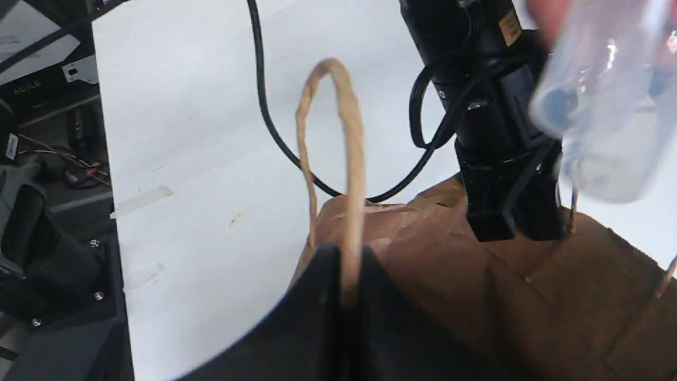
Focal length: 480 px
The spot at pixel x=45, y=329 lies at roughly 52.6 centimeters from the camera.
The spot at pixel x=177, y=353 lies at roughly 50.9 centimeters from the camera.
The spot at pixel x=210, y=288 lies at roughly 54.7 centimeters from the camera.
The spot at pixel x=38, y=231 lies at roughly 47.7 centimeters from the camera.
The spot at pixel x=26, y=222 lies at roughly 46.0 centimeters from the camera.
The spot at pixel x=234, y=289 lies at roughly 54.2 centimeters from the camera.
